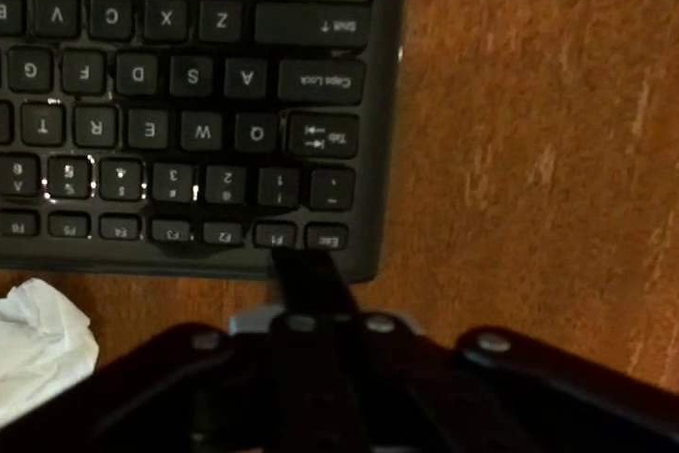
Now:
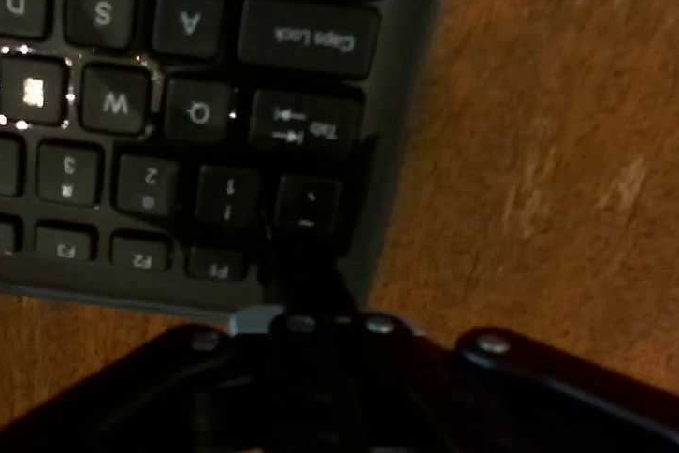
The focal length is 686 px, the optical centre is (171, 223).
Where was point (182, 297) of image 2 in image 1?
[252, 263]
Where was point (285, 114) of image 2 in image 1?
[312, 129]
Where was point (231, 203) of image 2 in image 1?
[281, 192]
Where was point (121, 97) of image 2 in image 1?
[205, 128]
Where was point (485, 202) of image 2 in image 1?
[450, 187]
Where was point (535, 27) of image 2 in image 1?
[463, 67]
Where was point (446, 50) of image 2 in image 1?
[409, 86]
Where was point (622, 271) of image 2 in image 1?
[553, 229]
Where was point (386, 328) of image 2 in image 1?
on the gripper
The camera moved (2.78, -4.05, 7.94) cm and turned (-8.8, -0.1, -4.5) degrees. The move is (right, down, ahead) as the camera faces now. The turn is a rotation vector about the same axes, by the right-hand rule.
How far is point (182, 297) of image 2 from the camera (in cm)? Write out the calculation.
Same point in image 1: (252, 263)
Lens distortion: small
With the camera's turn undone = (252, 263) rotated by (8.8, 0.1, 4.5) degrees = (254, 164)
Parallax in y = 164 - 297 = -133 px
Pixels from centre = 164 - 223 = -59 px
Depth = (focal length * move down - pixels from centre * move ahead) / parallax = (686 * (-4.05) - (-59) * 7.94) / (-133) = (-2778.3 - (-468.46)) / (-133) = -2309.84 / (-133) = 17.4 cm
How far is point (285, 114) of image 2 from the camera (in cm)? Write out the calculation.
Same point in image 1: (312, 129)
Lens distortion: small
With the camera's turn undone = (312, 129) rotated by (8.8, 0.1, 4.5) degrees = (329, 31)
Parallax in y = 31 - 114 = -83 px
Pixels from centre = 31 - 223 = -192 px
Depth = (focal length * move down - pixels from centre * move ahead) / parallax = (686 * (-4.05) - (-192) * 7.94) / (-83) = (-2778.3 - (-1524.48)) / (-83) = -1253.82 / (-83) = 15.1 cm
